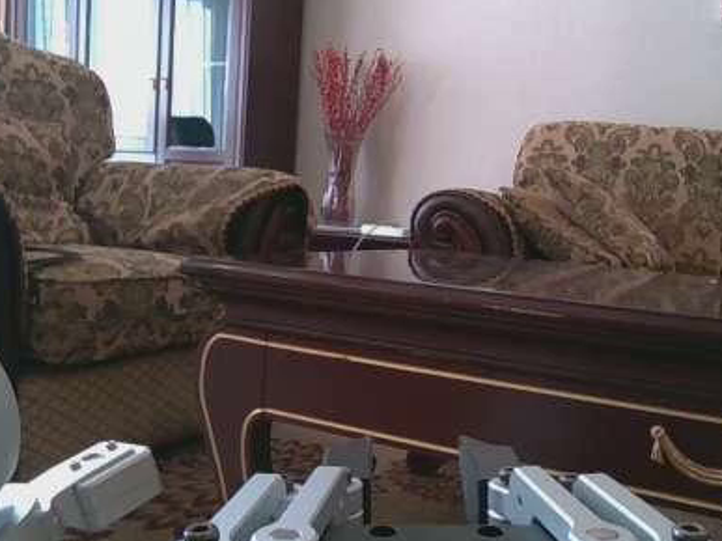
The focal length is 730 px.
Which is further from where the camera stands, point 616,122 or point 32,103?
point 616,122

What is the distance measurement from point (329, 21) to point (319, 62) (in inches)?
14.79

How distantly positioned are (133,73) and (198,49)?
0.384 metres

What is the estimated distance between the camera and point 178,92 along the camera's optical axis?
3.282 metres

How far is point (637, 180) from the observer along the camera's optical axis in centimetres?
241.4

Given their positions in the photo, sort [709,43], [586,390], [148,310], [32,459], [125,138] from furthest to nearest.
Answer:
1. [125,138]
2. [709,43]
3. [148,310]
4. [32,459]
5. [586,390]

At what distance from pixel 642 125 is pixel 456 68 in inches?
31.22

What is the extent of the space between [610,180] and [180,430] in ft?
5.361

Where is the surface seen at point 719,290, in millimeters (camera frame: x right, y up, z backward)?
(507, -28, -1014)

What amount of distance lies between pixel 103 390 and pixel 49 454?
0.153m

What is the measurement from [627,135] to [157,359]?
5.748ft

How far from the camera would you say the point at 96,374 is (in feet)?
4.555

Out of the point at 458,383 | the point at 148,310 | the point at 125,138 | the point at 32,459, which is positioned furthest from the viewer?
the point at 125,138

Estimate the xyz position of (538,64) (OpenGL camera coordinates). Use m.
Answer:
(0.696, 0.810, -2.870)

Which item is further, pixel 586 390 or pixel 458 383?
pixel 458 383

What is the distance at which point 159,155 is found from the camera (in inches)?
129.91

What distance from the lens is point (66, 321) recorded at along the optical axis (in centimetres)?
126.8

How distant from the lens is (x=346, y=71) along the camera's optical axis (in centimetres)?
304.1

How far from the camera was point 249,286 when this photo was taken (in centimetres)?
95.0

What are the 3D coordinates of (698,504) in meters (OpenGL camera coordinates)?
(0.348, -0.241, -0.730)

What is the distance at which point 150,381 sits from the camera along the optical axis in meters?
1.520

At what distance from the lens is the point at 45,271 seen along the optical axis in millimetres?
1277

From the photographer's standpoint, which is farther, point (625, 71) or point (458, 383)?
point (625, 71)
